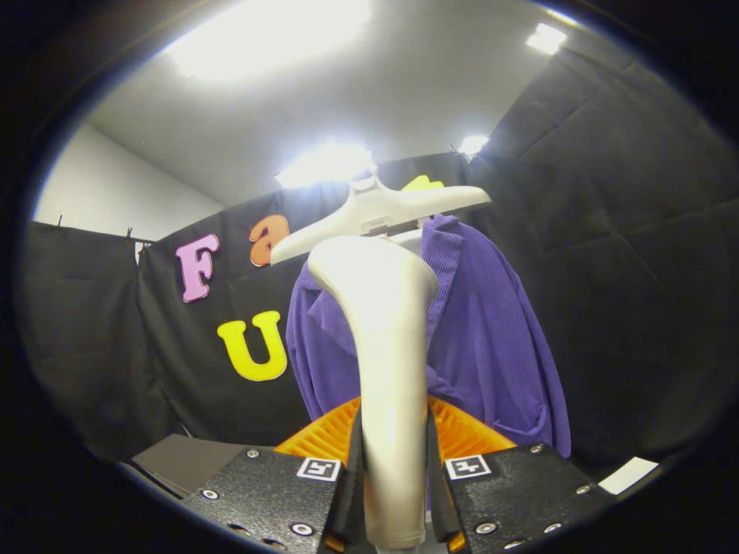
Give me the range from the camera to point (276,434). Around 32.6 inches.
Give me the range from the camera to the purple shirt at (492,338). Around 11.3 inches.
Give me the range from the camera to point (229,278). Around 39.0 inches.
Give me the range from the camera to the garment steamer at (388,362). Around 4.2 inches.
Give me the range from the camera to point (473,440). Around 2.9 inches.
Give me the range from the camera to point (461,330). Around 11.9 inches.
